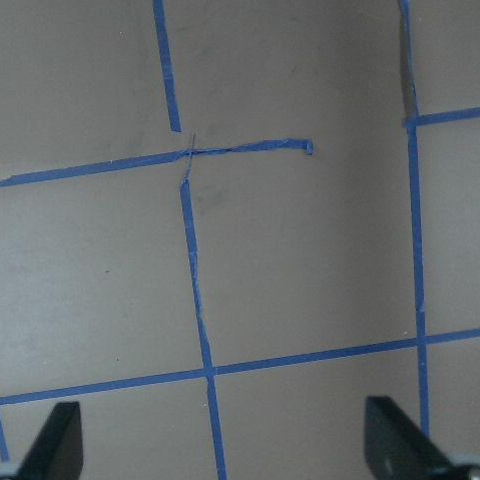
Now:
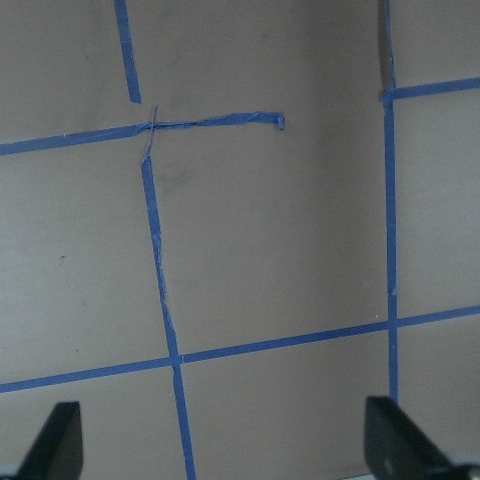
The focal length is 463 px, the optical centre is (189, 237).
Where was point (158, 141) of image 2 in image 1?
[196, 166]
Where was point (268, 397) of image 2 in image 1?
[298, 411]
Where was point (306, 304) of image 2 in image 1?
[335, 320]
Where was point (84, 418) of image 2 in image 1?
[123, 426]
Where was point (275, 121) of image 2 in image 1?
[304, 147]
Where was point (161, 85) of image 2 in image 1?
[199, 115]
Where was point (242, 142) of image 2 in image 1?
[273, 166]
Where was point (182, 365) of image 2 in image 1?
[216, 376]
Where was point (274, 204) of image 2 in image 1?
[303, 224]
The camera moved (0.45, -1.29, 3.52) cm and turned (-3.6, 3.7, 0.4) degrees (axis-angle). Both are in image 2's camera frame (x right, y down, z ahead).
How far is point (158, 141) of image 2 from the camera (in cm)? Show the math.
Match in image 1: (196, 166)
Lens distortion: small
Without the rotation = (196, 166) rotated by (3.6, -3.7, -0.4) degrees = (165, 136)
Parallax in x = 165 - 158 = 7 px, too small to triangulate
Depth ≈ 43.7 cm
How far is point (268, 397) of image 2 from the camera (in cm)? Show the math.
Match in image 1: (298, 411)
Lens distortion: small
Without the rotation = (298, 411) rotated by (3.6, -3.7, -0.4) degrees = (266, 376)
Parallax in y = 376 - 397 = -21 px
Pixels from centre = 376 - 237 = 139 px
Depth = (focal length * move down - pixels from centre * move ahead) / parallax = (463 * (-1.29) - 139 * 3.52) / (-21) = (-597.27 - 489.28) / (-21) = -1086.55 / (-21) = 51.7 cm
